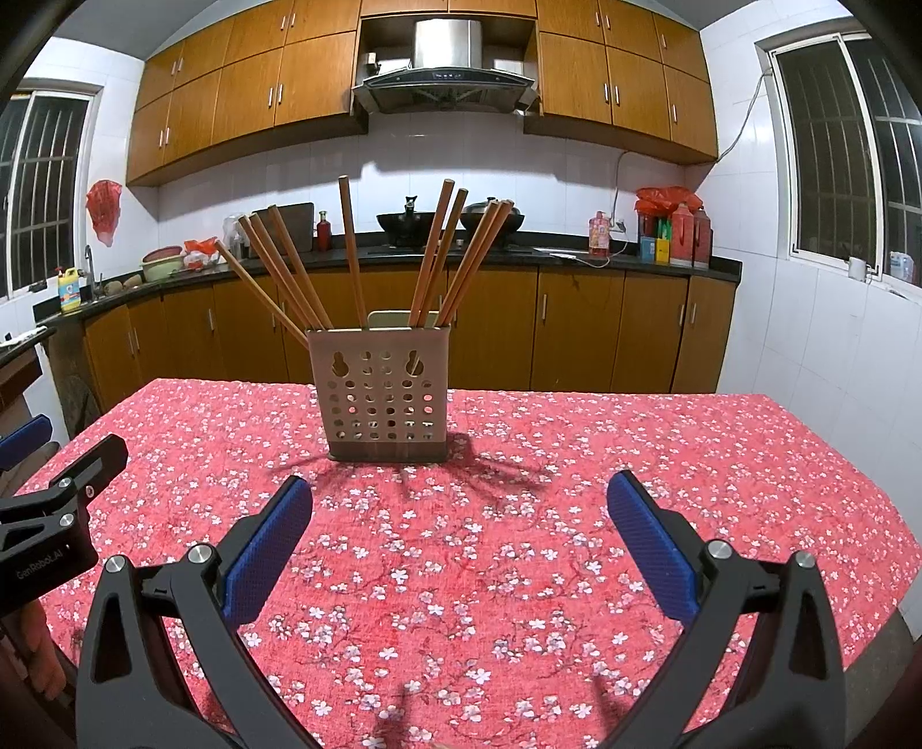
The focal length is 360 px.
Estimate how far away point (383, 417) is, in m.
0.34
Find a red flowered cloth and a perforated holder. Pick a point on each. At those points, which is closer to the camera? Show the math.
Red flowered cloth: at (478, 583), depth ≈ 21.9 cm
Perforated holder: at (382, 378), depth ≈ 31.8 cm
Compare the depths: 21.9 < 31.8
Answer: red flowered cloth
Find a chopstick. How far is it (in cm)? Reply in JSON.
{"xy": [437, 232], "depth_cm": 23.7}
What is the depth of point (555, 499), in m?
0.30
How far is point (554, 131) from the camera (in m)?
1.56
